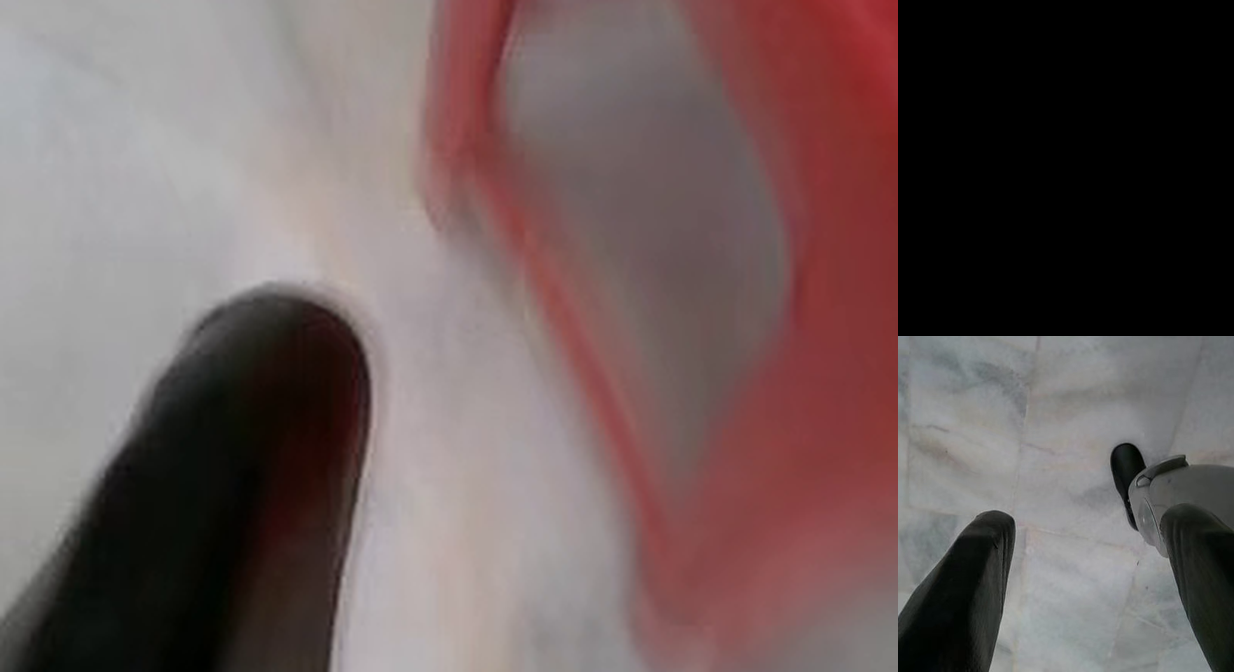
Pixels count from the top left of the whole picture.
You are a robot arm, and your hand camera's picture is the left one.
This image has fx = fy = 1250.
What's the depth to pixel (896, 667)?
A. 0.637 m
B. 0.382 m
A
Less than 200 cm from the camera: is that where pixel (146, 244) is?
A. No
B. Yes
B
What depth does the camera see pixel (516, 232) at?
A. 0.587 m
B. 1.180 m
A
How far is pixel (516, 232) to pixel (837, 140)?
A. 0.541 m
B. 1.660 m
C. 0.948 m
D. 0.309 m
D
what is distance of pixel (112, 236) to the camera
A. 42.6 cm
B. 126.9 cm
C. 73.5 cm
C
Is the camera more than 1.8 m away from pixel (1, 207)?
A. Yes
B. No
B
